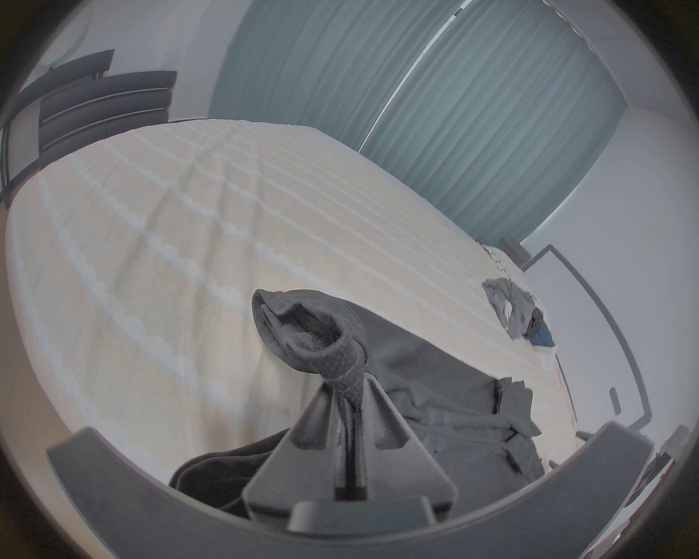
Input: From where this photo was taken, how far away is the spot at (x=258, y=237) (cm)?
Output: Around 21.7 cm.
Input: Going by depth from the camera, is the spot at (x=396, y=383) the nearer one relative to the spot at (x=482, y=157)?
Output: Yes.
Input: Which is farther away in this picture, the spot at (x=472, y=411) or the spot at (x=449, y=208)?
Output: The spot at (x=449, y=208).
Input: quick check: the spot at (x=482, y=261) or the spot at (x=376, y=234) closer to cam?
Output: The spot at (x=376, y=234).
